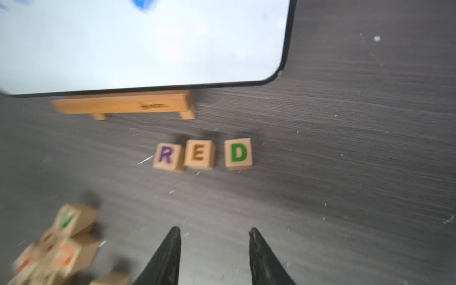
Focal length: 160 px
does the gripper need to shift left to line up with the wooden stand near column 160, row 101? Yes
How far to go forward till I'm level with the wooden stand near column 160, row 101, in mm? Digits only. 128
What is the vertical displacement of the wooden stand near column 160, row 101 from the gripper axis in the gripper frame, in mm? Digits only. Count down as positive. -44
